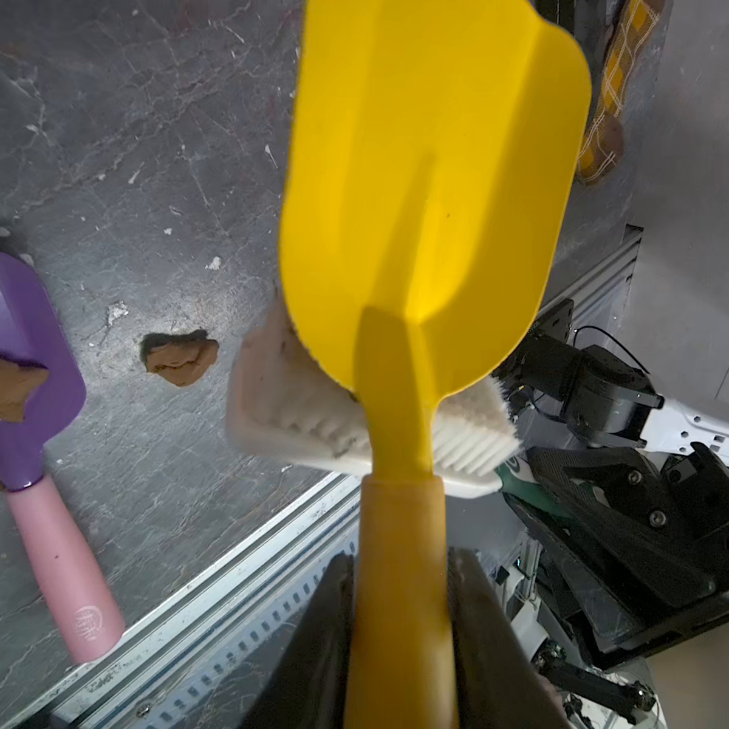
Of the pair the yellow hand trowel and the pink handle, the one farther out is the pink handle.
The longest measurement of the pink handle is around 0.09 m.
